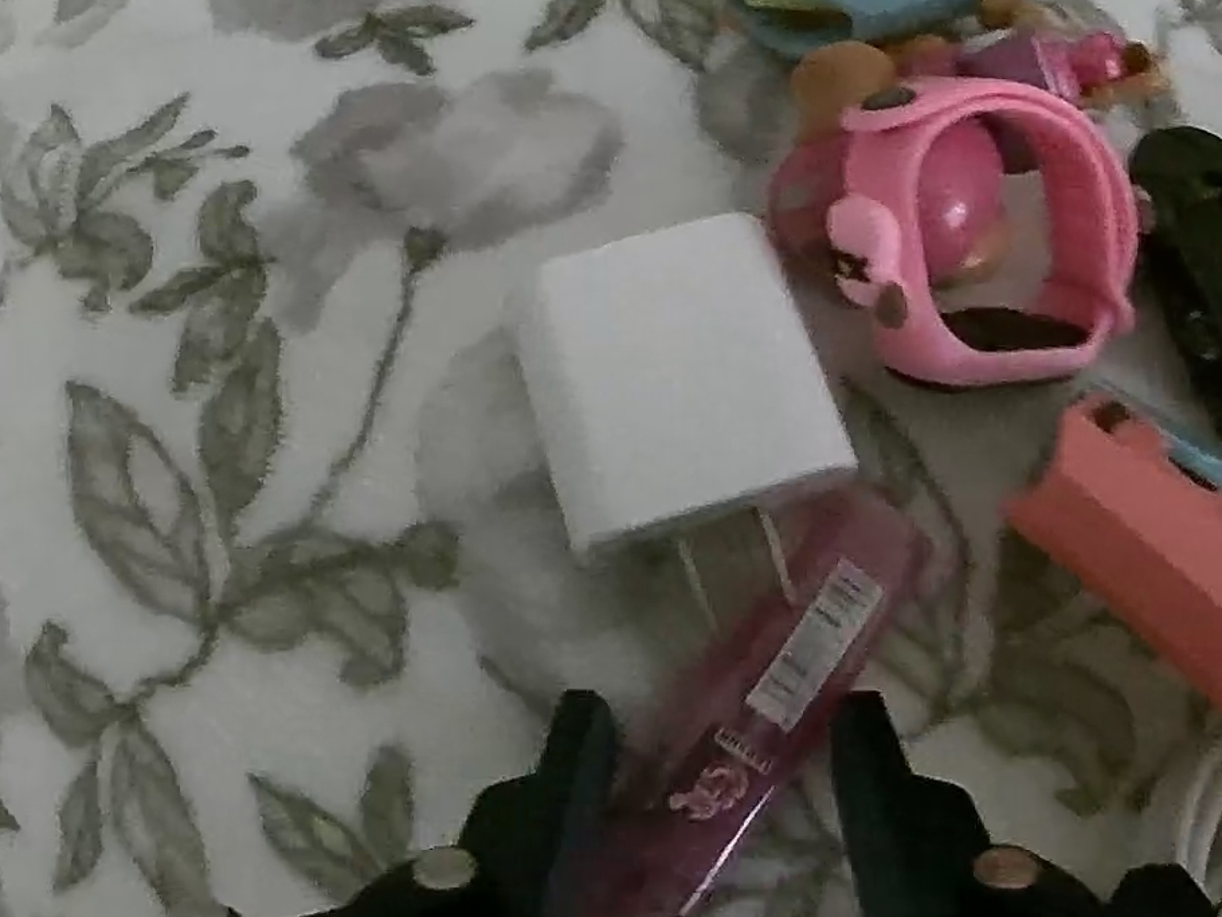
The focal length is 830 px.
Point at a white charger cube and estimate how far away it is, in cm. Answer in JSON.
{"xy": [684, 403], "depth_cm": 11.4}
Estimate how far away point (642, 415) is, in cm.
11.3
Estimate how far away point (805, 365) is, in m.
0.117
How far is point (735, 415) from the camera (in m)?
0.115
